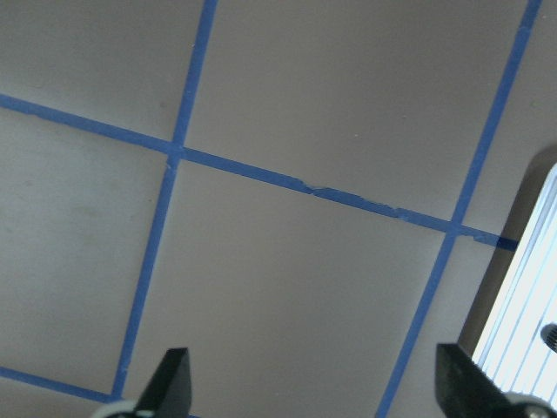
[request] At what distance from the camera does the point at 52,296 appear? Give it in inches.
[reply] roughly 14.0 in
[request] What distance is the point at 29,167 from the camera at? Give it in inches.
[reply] roughly 13.1 in
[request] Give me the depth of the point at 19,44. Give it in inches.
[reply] roughly 12.3 in
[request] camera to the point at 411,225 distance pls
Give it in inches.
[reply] roughly 13.4 in
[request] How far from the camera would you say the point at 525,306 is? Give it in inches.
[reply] roughly 13.9 in
